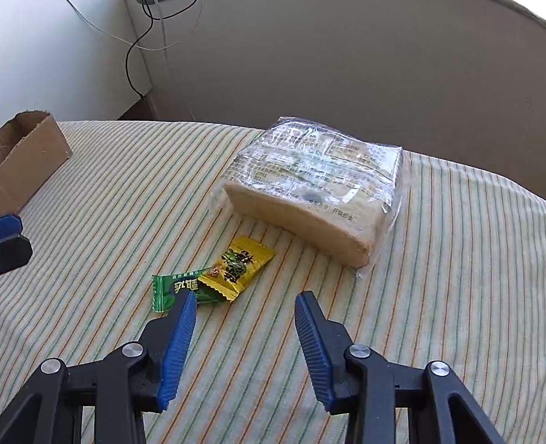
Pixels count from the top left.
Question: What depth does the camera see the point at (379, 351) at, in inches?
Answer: The camera is 5.3 in from the point at (379, 351).

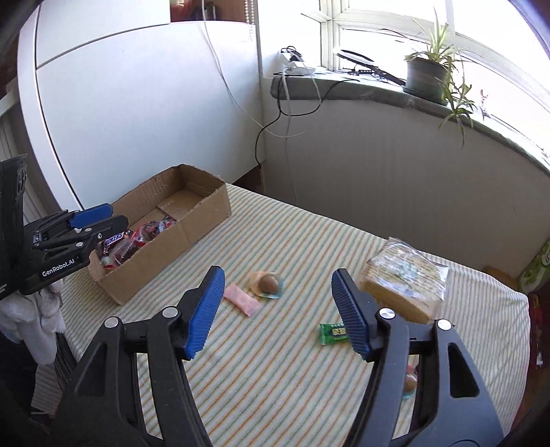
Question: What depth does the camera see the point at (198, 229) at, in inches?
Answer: The camera is 12.3 in from the point at (198, 229).

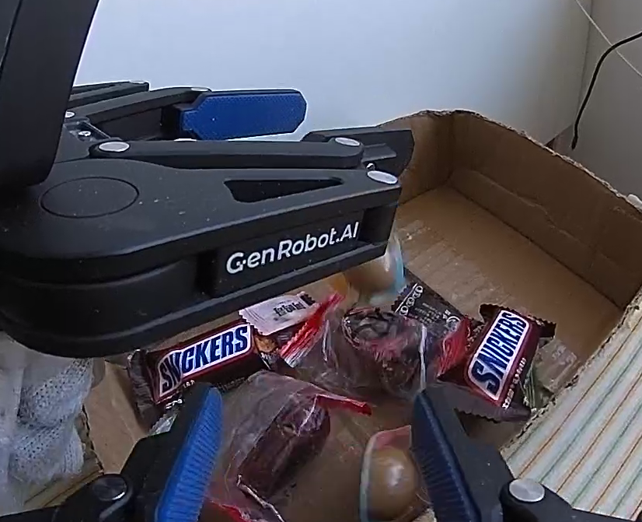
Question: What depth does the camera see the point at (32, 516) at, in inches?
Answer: The camera is 2.6 in from the point at (32, 516).

